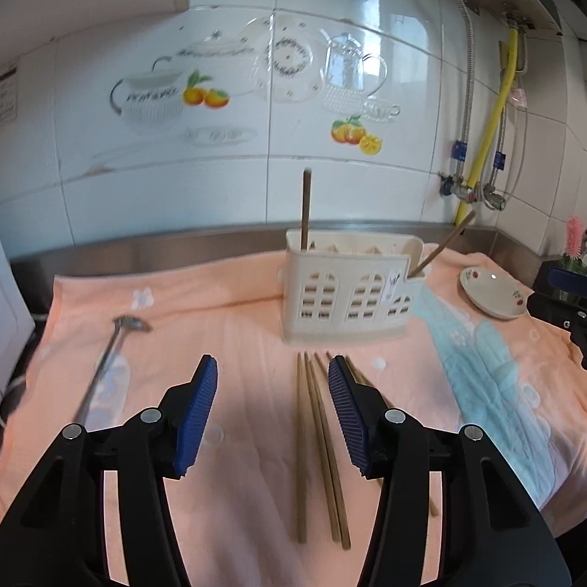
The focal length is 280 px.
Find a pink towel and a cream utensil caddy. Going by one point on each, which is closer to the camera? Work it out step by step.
Pink towel: pixel (234, 330), depth ~ 39.2 cm
Cream utensil caddy: pixel (349, 294), depth ~ 32.9 cm
Comparison: 32.9 < 39.2
Closer to the camera: cream utensil caddy
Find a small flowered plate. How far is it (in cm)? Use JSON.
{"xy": [494, 294], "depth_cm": 47.8}
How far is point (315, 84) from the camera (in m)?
0.33
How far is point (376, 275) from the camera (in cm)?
31.5
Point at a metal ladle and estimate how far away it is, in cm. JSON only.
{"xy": [103, 362], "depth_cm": 29.4}
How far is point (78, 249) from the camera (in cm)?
36.1
